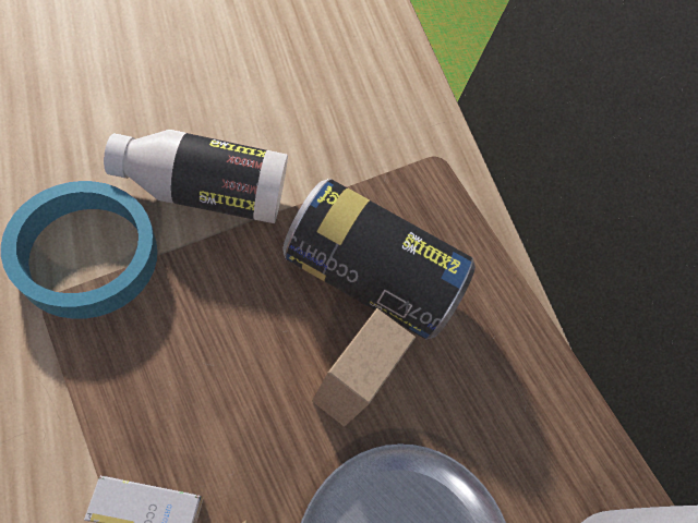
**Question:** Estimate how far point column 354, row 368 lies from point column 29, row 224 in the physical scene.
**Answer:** 10 inches

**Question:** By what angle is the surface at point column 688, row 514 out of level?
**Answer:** 89 deg

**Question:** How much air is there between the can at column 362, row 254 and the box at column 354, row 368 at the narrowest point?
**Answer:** 1 inch

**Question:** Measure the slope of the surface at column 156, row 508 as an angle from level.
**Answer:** 0 deg

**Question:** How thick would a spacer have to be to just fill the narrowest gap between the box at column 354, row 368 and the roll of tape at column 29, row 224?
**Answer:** 6 inches

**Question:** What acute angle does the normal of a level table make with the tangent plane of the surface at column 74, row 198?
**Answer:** 1 deg

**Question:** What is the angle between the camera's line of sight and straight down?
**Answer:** 27 deg

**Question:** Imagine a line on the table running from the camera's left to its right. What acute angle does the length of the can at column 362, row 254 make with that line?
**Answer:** 28 deg

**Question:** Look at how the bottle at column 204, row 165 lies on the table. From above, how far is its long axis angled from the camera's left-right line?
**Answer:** 8 deg

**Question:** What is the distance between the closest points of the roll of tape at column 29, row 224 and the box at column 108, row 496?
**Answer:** 4 inches

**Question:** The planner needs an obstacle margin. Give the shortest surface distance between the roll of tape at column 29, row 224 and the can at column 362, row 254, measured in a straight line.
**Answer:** 4 inches

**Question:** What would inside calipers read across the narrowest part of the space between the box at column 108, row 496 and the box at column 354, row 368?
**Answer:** 3 inches

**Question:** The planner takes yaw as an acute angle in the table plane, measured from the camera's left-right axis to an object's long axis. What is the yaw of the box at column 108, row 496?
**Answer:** 10 deg

